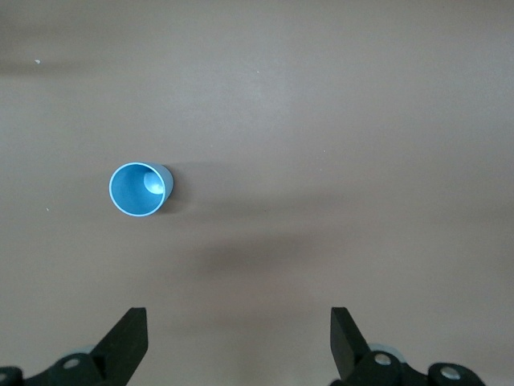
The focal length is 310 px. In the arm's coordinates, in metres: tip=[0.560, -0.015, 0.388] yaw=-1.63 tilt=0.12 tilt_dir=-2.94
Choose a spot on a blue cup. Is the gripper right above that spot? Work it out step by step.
Blue cup: pixel (140, 185)
Going straight down, the gripper lands at: (246, 186)
Offset right in the image: about -0.178 m
Offset up in the image: about 0.011 m
Image right, in the arm's axes = (cos(yaw), sin(yaw)) = (cos(-1.63), sin(-1.63)) = (-0.059, -0.998)
Image up, in the arm's axes = (-sin(yaw), cos(yaw)) = (0.998, -0.059)
Move = offset right * image right + offset up * image up = -0.178 * (-0.059, -0.998) + 0.011 * (0.998, -0.059) = (0.021, 0.177) m
Goal = tip + move = (0.560, -0.015) + (0.021, 0.177) = (0.581, 0.162) m
Length of the move = sqrt(0.021^2 + 0.177^2) = 0.178 m
Lined up (within 0.02 m)? 0.178 >= 0.02, so no
